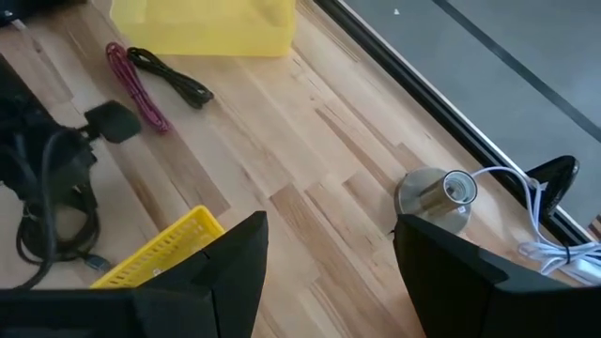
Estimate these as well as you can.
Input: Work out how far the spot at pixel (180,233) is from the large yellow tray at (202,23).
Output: Best guess: 29.6 cm.
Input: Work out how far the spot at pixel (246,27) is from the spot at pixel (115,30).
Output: Best guess: 22.8 cm.
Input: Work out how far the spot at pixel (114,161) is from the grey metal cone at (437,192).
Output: Best guess: 42.3 cm.
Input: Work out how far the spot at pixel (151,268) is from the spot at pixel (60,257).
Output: Best guess: 11.0 cm.
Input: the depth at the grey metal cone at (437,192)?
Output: Estimated at 36.3 cm.
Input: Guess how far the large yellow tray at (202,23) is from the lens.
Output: Roughly 43.4 cm.
